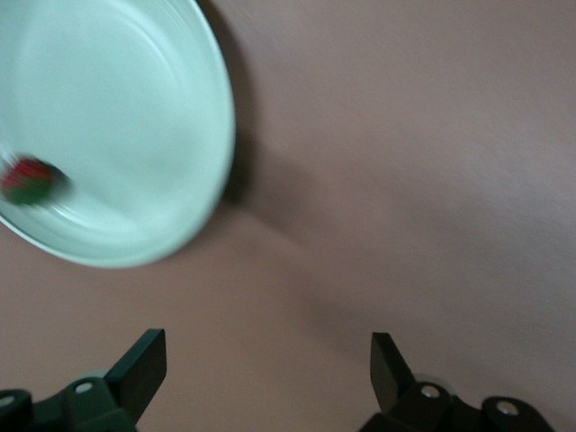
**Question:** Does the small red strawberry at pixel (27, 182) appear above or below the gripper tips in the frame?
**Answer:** Above

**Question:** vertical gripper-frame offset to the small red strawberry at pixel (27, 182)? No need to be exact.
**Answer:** Up: 8 centimeters

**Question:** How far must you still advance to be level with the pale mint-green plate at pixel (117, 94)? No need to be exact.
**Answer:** 6 centimeters

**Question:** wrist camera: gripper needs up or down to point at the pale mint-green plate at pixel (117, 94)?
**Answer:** Up

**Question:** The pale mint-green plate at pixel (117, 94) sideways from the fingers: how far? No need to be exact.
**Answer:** Left: 10 centimeters

